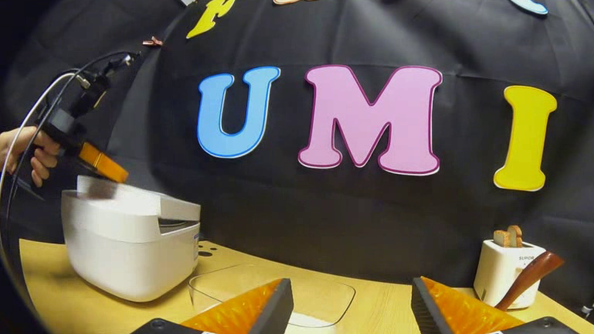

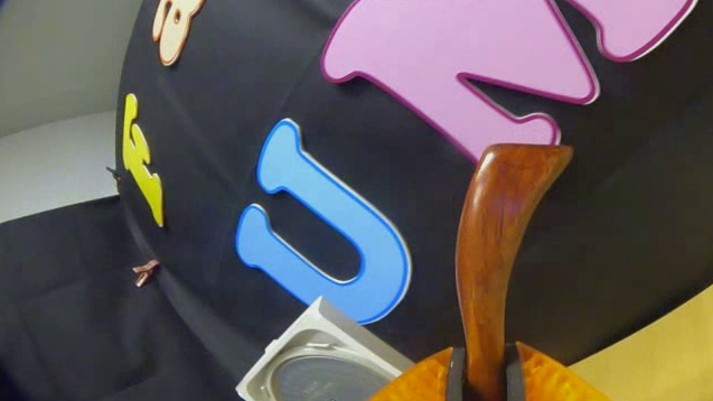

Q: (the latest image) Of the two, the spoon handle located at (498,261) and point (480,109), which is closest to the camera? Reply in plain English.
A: The spoon handle located at (498,261) is the nearer one.
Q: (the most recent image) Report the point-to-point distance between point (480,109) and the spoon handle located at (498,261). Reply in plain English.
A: Best guess: 11.7 inches.
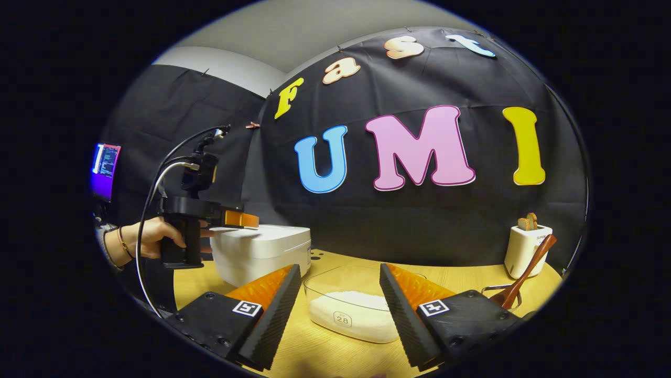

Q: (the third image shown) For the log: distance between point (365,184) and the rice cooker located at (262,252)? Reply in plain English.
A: ~18.1 inches
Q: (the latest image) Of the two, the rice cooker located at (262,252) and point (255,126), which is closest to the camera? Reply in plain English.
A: Pretty sure it's the rice cooker located at (262,252).
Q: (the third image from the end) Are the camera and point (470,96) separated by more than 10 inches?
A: yes
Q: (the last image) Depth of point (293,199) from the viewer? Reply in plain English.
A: I'd say 33.5 inches.
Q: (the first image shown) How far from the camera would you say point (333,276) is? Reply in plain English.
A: The depth is 25.3 inches.
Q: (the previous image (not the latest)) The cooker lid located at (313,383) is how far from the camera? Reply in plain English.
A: Roughly 12.8 inches.
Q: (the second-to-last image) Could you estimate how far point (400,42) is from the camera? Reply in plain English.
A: Approximately 14.7 inches.
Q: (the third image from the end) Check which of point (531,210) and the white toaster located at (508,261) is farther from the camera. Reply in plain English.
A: Point (531,210), it's more distant.
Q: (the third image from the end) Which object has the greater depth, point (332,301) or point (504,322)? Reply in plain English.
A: It's point (332,301).
